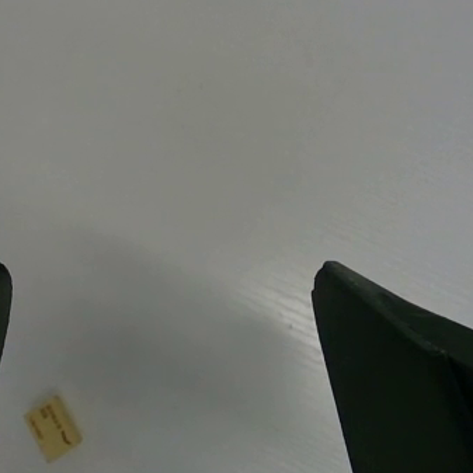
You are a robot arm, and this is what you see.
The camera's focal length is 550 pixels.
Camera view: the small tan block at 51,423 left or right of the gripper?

left

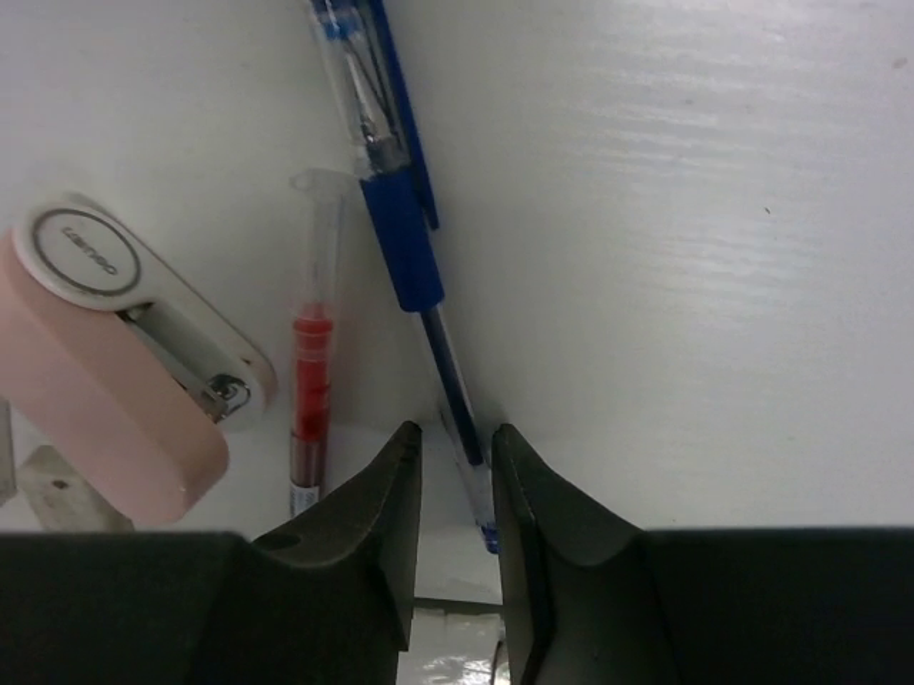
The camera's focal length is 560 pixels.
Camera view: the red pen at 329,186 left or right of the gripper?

left

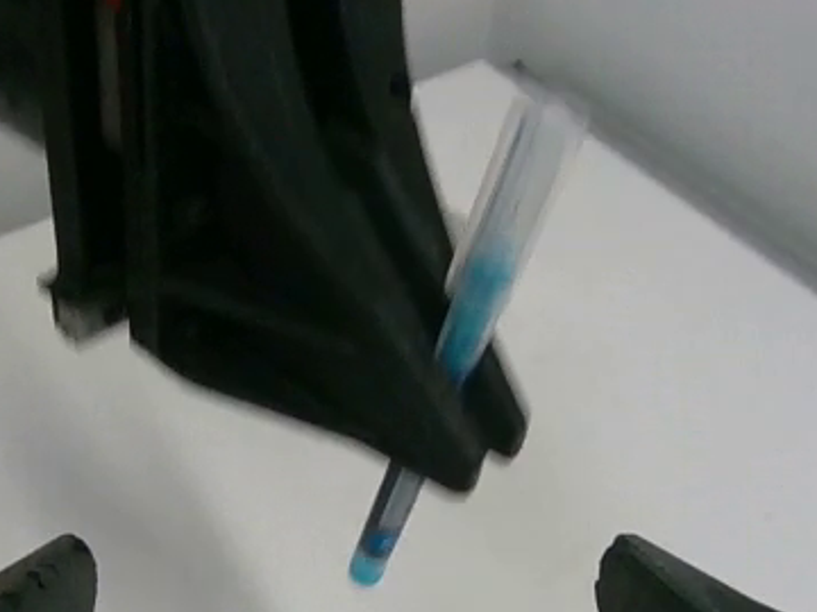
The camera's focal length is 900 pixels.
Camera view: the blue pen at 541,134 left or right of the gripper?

right

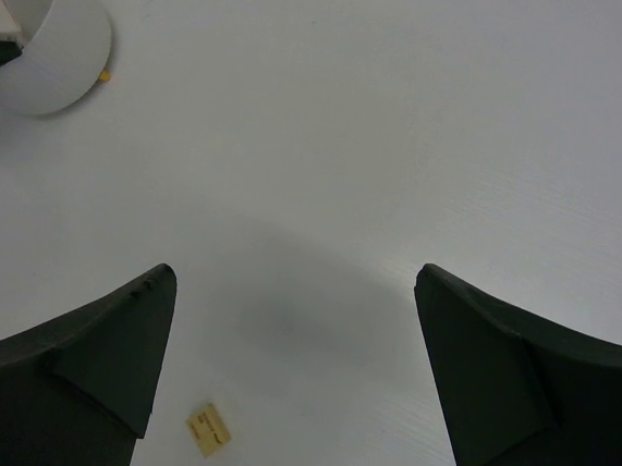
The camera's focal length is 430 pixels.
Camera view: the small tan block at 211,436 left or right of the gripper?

left

